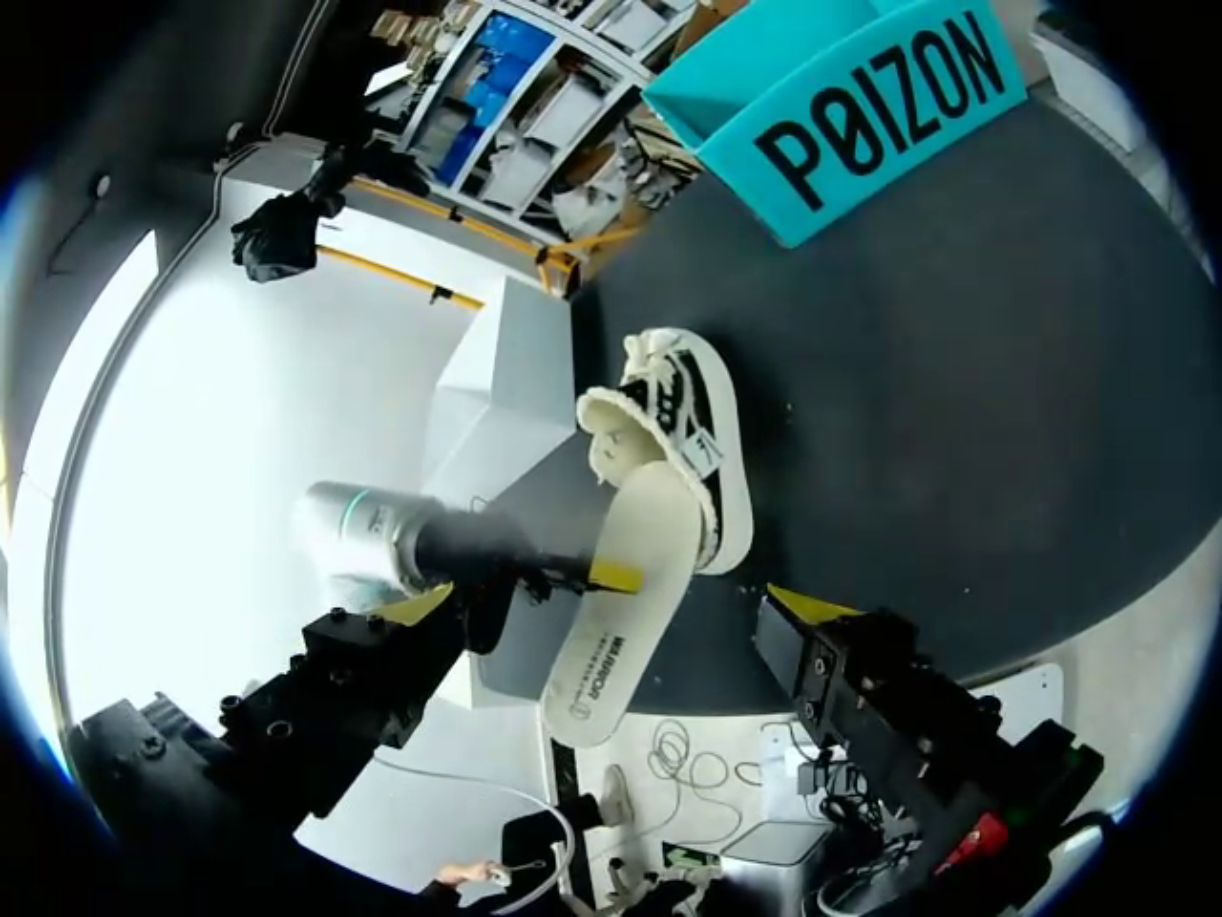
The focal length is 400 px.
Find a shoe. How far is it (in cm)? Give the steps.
Pixel: (673, 409)
Endpoints: (591, 465), (739, 444)
Size in pixels = √((739 - 591)² + (465 - 444)²) = 149 px
Physical size ≈ 13.4 cm
Distance from the camera = focal length × physical size / size in pixels = 400 × 13.4 / 149 = 36.0 cm
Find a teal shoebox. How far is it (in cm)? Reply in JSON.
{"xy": [778, 134], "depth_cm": 23.5}
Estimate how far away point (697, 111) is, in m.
0.41
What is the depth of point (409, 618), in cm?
8.2
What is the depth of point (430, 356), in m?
1.77
